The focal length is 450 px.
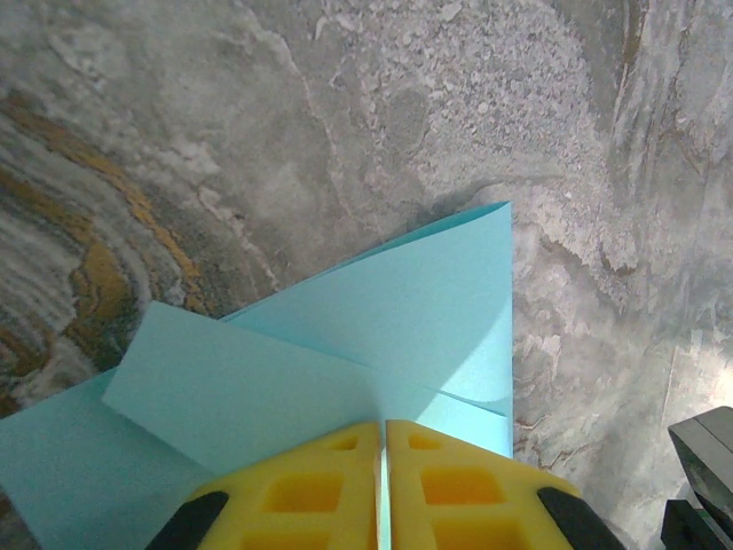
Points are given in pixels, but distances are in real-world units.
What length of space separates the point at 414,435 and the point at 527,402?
0.071m

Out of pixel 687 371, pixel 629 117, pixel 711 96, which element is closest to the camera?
pixel 629 117

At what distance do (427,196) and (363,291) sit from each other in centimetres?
2.5

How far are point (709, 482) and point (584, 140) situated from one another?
0.130m

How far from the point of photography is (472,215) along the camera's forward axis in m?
0.098

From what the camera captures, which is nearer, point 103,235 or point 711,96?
point 103,235

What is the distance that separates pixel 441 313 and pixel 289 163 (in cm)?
4.6

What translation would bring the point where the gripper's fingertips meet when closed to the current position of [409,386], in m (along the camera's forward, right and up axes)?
(0.001, 0.007, 0.012)

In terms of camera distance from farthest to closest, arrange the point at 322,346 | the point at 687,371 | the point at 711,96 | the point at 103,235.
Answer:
1. the point at 687,371
2. the point at 711,96
3. the point at 322,346
4. the point at 103,235

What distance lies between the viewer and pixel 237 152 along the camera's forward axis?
6.3 cm

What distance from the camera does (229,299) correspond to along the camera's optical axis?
0.220ft

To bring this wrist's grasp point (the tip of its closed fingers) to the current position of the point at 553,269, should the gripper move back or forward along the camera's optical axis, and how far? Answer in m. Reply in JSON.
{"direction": "forward", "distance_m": 0.040}

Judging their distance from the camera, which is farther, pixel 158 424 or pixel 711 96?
pixel 711 96

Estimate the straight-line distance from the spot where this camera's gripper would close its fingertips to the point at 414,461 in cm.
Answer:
2.3

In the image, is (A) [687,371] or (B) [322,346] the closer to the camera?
(B) [322,346]

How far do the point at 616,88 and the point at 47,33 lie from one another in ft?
0.480

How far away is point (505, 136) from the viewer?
104 millimetres

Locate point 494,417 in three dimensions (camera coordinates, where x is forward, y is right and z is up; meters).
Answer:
(0.120, 0.033, -0.038)

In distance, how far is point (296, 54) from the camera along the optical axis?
6.6 centimetres

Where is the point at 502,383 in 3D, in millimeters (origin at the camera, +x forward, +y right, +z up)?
(119, 35, -29)

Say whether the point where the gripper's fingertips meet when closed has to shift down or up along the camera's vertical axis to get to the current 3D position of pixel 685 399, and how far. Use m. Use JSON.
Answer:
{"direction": "down", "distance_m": 0.046}

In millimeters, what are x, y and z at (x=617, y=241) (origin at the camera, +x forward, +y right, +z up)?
(162, 89, 13)

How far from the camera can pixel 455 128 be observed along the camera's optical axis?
0.092 metres

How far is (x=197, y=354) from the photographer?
0.062 metres

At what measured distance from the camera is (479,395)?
0.113 metres

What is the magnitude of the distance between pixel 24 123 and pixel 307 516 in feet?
0.185

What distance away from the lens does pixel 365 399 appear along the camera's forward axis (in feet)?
0.282
